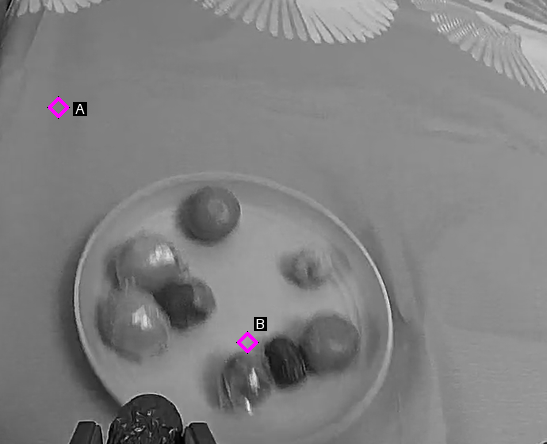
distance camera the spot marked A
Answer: 45.2 centimeters
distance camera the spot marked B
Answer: 36.0 centimeters
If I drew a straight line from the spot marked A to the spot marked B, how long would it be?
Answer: 24.9 centimeters
